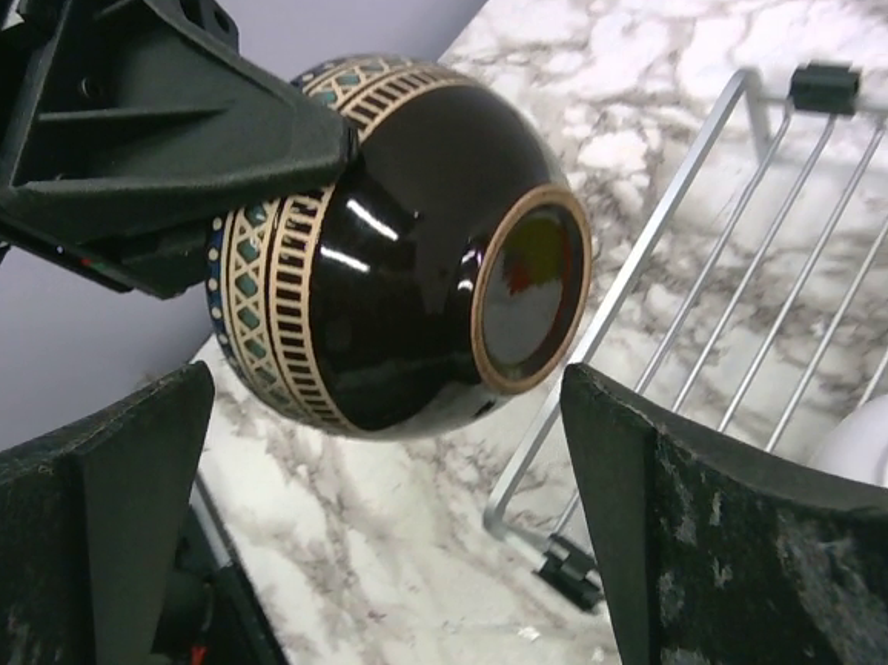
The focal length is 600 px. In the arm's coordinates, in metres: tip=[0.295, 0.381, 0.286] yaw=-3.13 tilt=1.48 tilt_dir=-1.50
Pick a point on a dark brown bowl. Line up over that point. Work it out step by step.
Dark brown bowl: pixel (389, 303)
Spot straight below the gripper: (382, 379)
Offset right in the image ≈ 0.017 m
Offset up in the image ≈ 0.005 m
Image right, in the arm's axes = (cos(yaw), sin(yaw)) = (cos(-3.13), sin(-3.13)) = (-1.000, -0.012)
Image up, in the arm's axes = (-sin(yaw), cos(yaw)) = (0.012, -1.000)
Move = offset right × image right + offset up × image up = 0.017 × (-1.000, -0.012) + 0.005 × (0.012, -1.000) = (-0.017, -0.005) m
Target = tip + move = (0.295, 0.381) + (-0.017, -0.005) = (0.278, 0.376) m
Distance to move = √((-0.017)² + (-0.005)²) = 0.018 m
Lined up already (within 0.02 m)? 0.018 < 0.02, so yes
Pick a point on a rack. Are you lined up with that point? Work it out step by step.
Rack: pixel (822, 105)
Spot straight below the gripper: (382, 379)
Offset right in the image ≈ 0.156 m
Offset up in the image ≈ 0.199 m
Image right, in the arm's axes = (cos(yaw), sin(yaw)) = (cos(-3.13), sin(-3.13)) = (-1.000, -0.012)
Image up, in the arm's axes = (-sin(yaw), cos(yaw)) = (0.012, -1.000)
Move = offset right × image right + offset up × image up = 0.156 × (-1.000, -0.012) + 0.199 × (0.012, -1.000) = (-0.154, -0.201) m
Target = tip + move = (0.295, 0.381) + (-0.154, -0.201) = (0.141, 0.180) m
Distance to move = √((-0.154)² + (-0.201)²) = 0.253 m
Lined up (within 0.02 m)? 0.253 ≥ 0.02, so no
